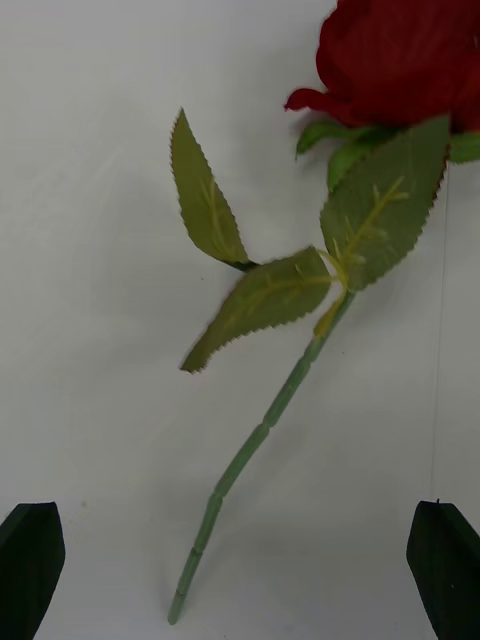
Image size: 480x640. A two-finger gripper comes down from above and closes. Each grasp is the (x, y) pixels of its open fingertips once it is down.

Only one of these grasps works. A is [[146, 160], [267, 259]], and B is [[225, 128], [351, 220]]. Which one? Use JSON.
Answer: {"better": "A", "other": "misses"}

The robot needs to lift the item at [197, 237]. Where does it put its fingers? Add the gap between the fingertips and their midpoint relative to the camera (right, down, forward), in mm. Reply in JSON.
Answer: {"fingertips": [[157, 210], [254, 186]], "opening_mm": 37, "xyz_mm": [-12, -45, 145]}

